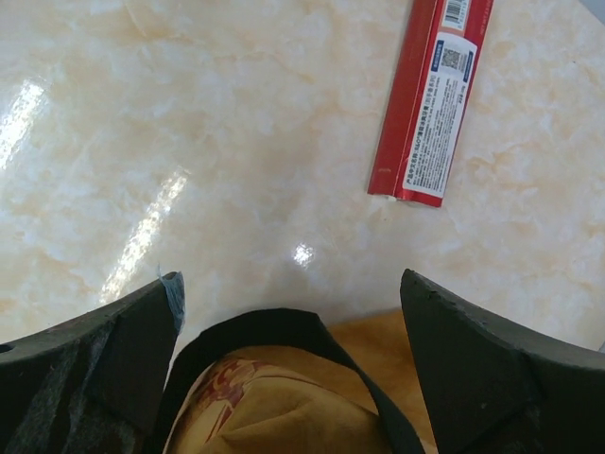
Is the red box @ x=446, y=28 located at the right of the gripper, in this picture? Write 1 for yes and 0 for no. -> 1
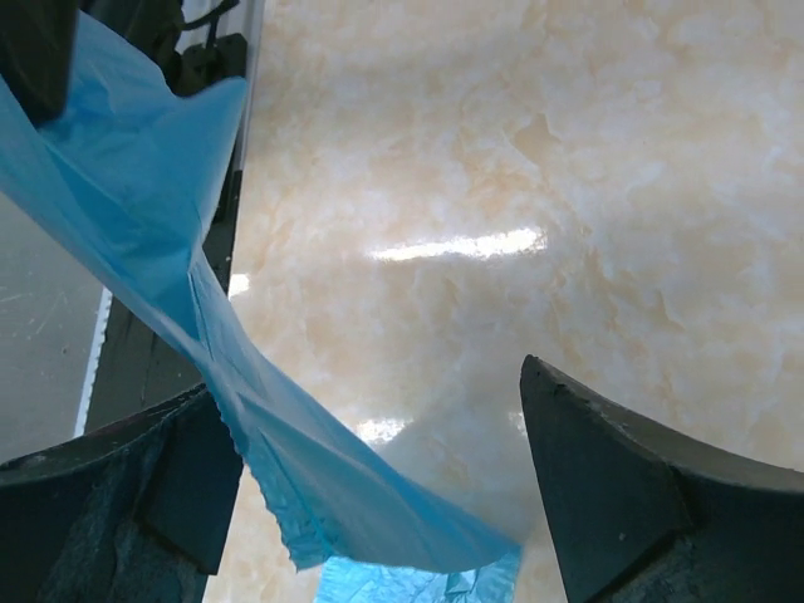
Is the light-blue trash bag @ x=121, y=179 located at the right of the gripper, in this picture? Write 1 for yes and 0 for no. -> 0
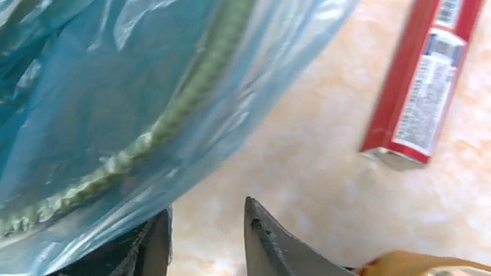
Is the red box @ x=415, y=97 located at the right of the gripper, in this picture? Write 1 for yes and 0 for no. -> 1
